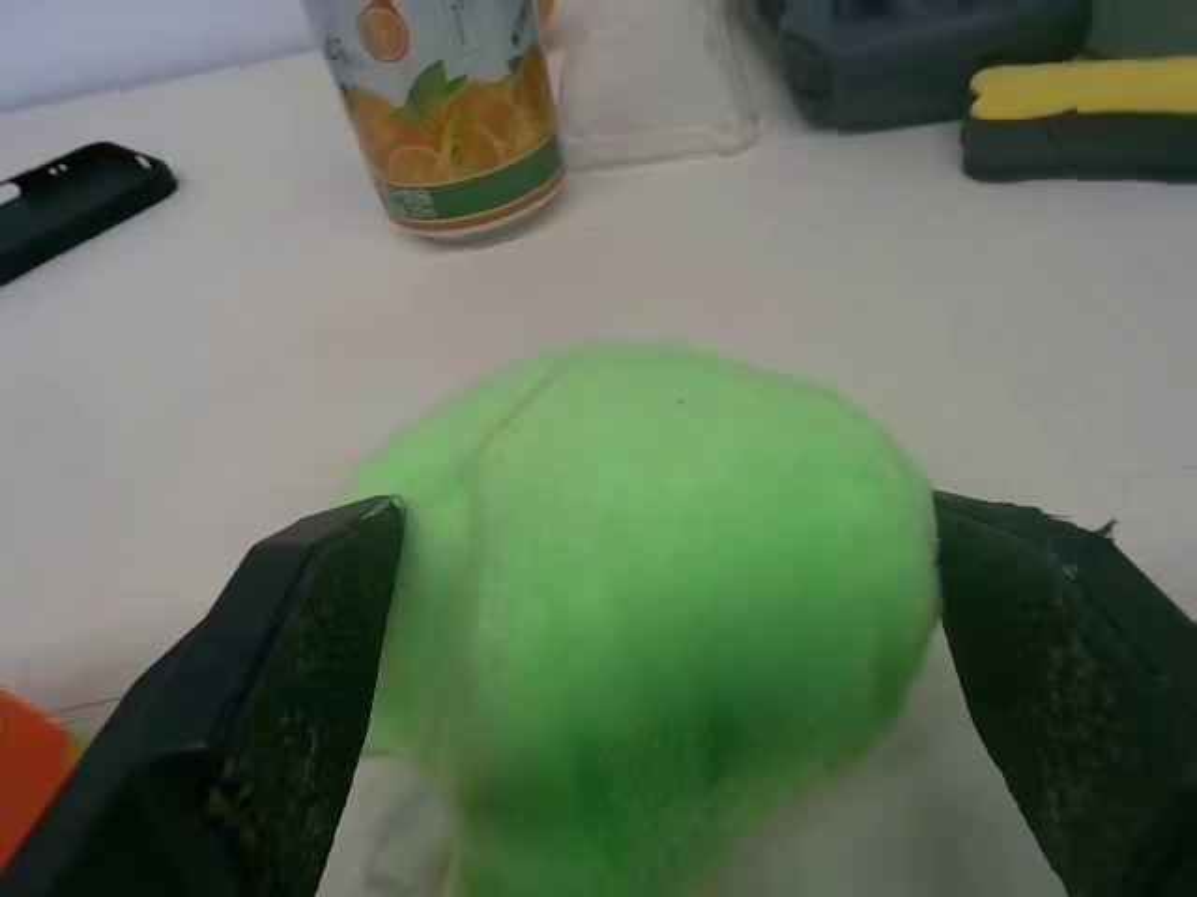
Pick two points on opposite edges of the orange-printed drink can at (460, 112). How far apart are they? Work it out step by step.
Real size ≈ 6.5 cm
Opposite edges: (350, 121), (554, 105)
Size in the image = sqrt((554 - 350)^2 + (121 - 105)^2) = 205 px
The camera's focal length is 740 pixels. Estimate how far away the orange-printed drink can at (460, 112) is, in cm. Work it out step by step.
Depth = focal length * real size / size in the image = 740 * 6.5 / 205 = 23.5 cm
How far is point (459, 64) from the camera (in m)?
0.217
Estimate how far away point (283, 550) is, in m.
0.077
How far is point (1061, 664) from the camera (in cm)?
7.0
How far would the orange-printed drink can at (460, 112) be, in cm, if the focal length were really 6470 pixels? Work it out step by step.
Depth = focal length * real size / size in the image = 6470 * 6.5 / 205 = 205.1 cm
